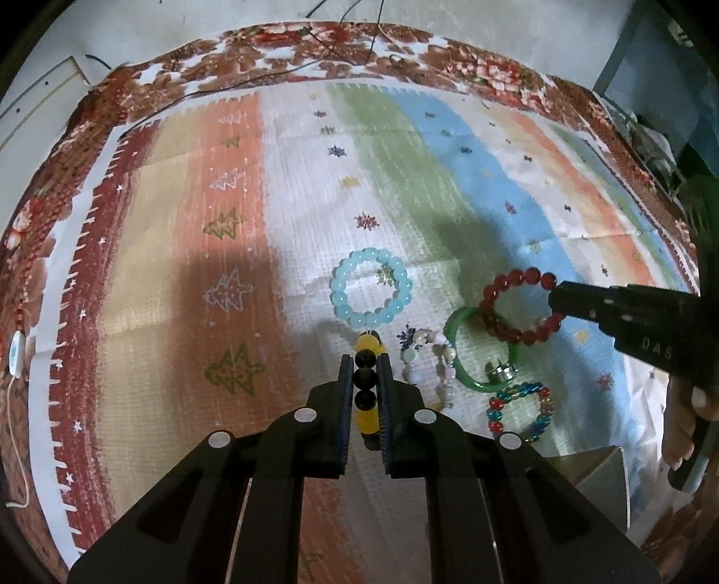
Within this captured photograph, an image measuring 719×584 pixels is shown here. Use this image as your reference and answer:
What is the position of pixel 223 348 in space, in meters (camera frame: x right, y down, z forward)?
(-0.099, 0.041, 0.181)

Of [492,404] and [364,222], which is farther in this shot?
[364,222]

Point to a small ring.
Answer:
[504,371]

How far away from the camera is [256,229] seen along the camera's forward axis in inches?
9.24

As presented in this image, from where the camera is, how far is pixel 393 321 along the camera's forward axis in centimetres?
21.2

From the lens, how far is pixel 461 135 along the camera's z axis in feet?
1.238

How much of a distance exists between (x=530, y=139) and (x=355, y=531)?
2.245ft

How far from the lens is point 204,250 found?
21.8cm

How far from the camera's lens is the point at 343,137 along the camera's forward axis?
0.322 m

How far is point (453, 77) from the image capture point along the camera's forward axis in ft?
1.831

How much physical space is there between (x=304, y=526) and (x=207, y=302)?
0.588ft

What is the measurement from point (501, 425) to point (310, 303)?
181mm

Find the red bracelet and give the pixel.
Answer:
(522, 306)

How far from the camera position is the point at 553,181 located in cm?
36.7

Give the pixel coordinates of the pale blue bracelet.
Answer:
(371, 288)

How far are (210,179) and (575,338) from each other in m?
0.434

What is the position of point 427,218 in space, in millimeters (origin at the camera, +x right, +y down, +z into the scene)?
(70, -75, 271)

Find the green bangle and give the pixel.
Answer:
[463,355]

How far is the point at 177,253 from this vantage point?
8.39 inches

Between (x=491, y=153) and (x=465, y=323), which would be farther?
(x=491, y=153)

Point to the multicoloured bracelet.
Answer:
[519,411]

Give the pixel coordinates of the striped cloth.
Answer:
(189, 252)

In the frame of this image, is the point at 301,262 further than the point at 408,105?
No
